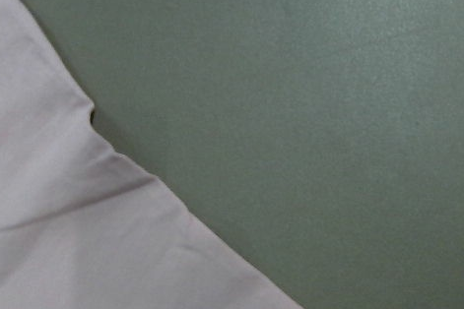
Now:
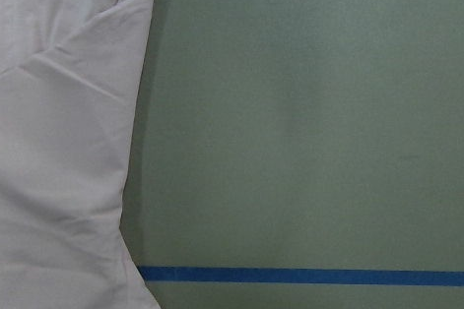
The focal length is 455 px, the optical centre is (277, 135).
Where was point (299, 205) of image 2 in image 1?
out of view
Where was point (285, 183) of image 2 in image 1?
out of view
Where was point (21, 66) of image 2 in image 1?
out of view
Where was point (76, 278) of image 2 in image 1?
out of view
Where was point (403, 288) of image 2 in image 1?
out of view
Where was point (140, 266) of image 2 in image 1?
out of view
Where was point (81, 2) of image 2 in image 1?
out of view
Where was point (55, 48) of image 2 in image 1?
out of view
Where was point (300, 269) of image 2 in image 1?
out of view
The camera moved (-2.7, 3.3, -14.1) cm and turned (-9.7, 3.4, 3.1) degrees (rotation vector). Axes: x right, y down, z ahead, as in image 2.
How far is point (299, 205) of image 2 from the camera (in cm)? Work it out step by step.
Match in image 1: out of view, so can't triangulate
Depth by eye ~ 30.4 cm
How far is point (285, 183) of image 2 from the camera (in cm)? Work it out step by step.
Match in image 1: out of view, so can't triangulate
Depth by eye ~ 30.4 cm
